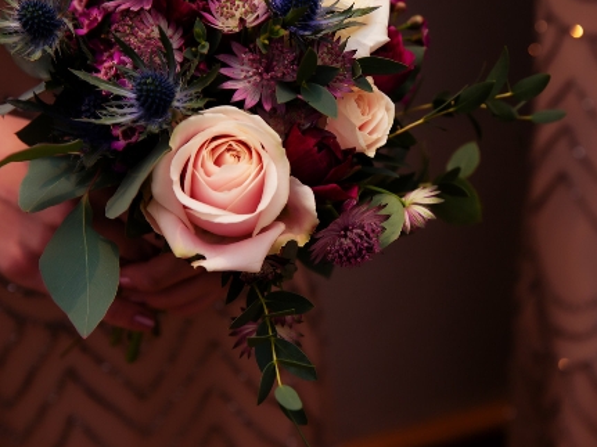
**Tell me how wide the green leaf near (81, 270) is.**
0.03 metres

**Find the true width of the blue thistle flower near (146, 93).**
0.05 metres

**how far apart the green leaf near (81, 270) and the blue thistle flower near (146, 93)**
0.08 metres

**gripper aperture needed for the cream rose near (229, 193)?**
0.06 metres

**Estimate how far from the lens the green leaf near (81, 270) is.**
0.45 metres

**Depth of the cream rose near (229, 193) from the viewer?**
0.41 metres

